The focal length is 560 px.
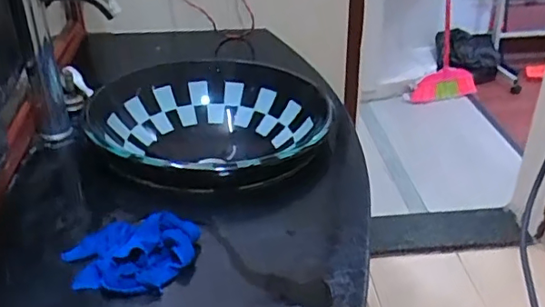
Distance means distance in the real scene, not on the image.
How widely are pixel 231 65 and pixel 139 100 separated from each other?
0.183 metres

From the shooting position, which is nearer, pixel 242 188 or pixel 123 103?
pixel 242 188

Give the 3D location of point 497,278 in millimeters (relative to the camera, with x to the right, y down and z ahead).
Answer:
(687, 382, 1723)

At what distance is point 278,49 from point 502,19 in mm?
1830

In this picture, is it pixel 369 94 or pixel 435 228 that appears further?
pixel 369 94

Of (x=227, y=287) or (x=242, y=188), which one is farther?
(x=242, y=188)

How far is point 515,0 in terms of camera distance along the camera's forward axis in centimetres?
263.7

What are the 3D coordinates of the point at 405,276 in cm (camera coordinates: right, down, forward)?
(40.8, 37.7, 172.7)

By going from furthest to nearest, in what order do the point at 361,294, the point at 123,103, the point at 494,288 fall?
the point at 494,288 > the point at 123,103 > the point at 361,294

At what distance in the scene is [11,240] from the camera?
69.0 centimetres

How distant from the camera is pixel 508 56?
8.408ft

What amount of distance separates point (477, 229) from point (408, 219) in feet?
0.733

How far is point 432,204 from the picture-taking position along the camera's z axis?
7.605ft

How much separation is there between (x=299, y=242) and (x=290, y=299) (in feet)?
0.304

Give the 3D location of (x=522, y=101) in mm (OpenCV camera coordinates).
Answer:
(1125, -235, 2534)

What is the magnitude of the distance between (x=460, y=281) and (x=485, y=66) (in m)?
1.210

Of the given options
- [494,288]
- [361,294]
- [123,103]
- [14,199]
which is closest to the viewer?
[361,294]

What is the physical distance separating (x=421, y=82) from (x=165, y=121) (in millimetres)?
1688

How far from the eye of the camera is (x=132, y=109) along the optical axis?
3.283ft

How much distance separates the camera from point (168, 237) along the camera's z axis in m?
0.678

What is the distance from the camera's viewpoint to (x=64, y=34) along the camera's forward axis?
1191mm

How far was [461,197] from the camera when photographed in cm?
232.3

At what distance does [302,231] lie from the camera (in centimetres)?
73.2
